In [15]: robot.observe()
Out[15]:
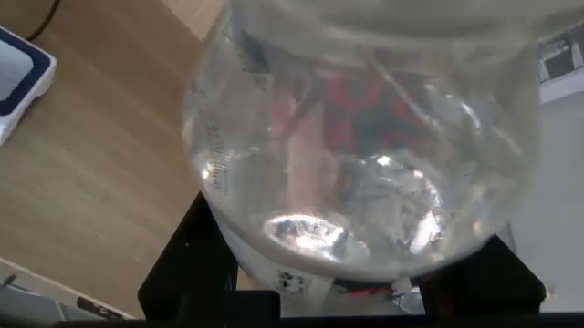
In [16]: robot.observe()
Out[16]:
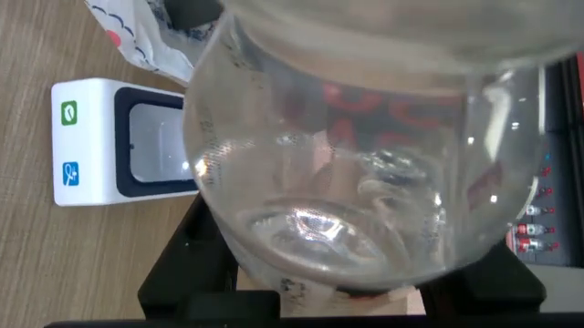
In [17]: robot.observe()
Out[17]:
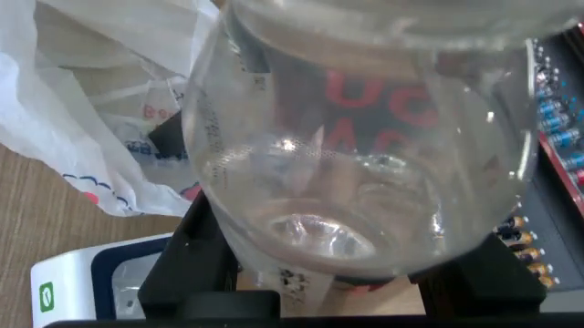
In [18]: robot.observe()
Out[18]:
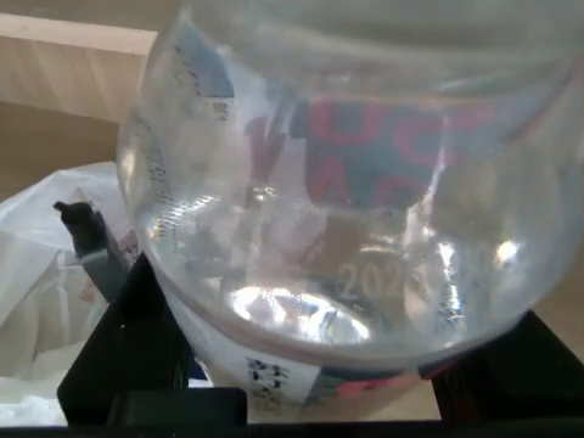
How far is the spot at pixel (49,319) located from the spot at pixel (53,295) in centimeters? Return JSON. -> {"value_cm": 3}
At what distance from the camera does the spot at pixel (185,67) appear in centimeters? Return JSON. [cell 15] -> {"value_cm": 61}
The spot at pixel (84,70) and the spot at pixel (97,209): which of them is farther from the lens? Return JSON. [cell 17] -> {"value": "spot at pixel (84,70)"}
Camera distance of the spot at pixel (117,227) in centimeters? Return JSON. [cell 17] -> {"value_cm": 28}
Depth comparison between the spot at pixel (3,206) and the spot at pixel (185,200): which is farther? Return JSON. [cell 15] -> {"value": "spot at pixel (185,200)"}
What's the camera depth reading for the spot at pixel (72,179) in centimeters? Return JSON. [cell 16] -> {"value_cm": 22}
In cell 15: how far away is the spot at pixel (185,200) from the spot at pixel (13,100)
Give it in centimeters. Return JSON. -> {"value_cm": 28}
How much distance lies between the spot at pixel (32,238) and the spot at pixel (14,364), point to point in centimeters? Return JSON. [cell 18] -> {"value_cm": 15}
